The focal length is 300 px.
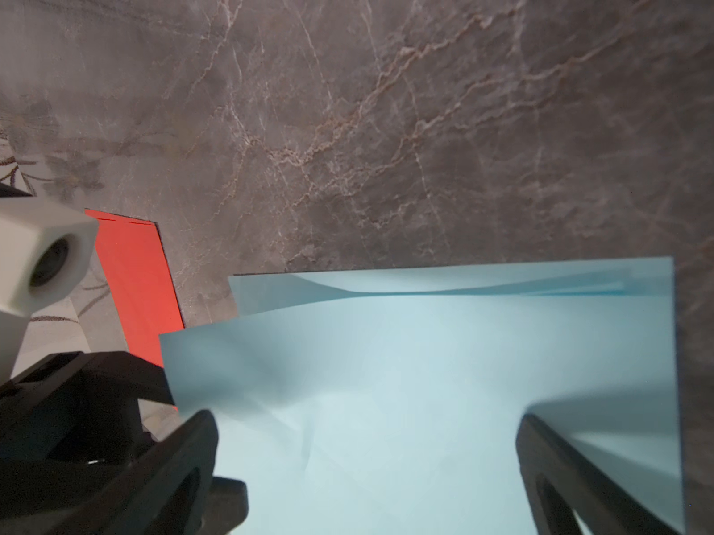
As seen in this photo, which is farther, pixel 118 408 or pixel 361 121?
pixel 118 408

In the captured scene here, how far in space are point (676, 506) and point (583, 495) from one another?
36 mm

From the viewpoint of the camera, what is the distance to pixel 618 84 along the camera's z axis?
0.201ft

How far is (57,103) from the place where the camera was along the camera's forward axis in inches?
11.14

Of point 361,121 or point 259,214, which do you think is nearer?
point 361,121

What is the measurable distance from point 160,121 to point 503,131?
19.1cm

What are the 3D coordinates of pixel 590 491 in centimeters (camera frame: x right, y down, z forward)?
(5.1, 4.5, 6.5)

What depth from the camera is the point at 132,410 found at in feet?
0.51

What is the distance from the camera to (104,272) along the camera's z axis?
1.157ft

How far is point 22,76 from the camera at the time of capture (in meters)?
0.33

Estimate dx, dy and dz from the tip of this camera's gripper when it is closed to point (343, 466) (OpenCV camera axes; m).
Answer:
(-0.009, 0.042, 0.053)

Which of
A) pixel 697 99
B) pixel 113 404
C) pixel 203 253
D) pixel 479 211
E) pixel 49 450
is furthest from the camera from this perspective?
pixel 203 253

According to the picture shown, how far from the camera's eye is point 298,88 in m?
0.11

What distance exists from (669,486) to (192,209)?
22.8 cm

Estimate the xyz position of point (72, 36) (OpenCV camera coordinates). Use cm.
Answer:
(-20.8, -15.8, 22.1)

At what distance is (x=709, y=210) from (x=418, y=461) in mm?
115

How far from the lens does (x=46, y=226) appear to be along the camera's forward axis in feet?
0.33

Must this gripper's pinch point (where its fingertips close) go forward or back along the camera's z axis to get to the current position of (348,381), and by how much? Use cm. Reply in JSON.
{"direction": "forward", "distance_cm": 3.8}

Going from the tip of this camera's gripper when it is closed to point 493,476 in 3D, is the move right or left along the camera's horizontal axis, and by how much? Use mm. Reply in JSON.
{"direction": "right", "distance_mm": 45}

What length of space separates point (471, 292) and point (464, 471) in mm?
66

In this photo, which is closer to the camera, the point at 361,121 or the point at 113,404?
the point at 361,121

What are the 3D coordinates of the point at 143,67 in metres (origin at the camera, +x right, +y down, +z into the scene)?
(-0.123, -0.108, 0.174)

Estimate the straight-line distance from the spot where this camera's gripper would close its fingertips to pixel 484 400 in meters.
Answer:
0.04

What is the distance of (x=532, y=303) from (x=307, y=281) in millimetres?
90

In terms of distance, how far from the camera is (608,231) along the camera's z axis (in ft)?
0.23

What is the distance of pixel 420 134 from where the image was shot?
8.9cm

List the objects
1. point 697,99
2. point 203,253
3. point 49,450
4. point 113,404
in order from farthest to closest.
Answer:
point 203,253 > point 113,404 > point 49,450 > point 697,99
